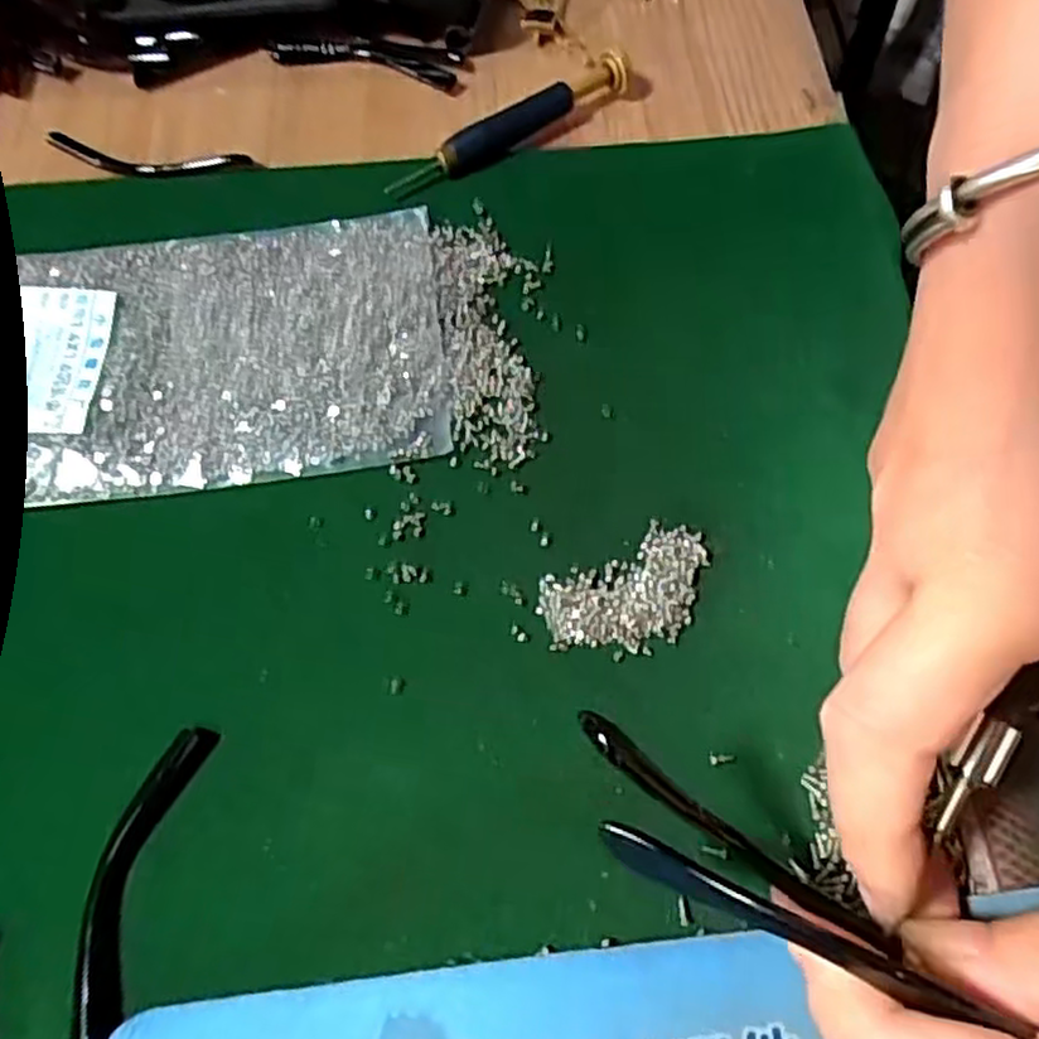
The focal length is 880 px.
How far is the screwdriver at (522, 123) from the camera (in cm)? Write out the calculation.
Edge pixels: (387, 194), (627, 66)
Physical size across the view ≈ 9.1 cm
Size in the image = √((627 − 387)² + (194 − 66)²) = 272 px
Depth = focal length × physical size / size in the image = 880 × 9.1 / 272 = 29.4 cm
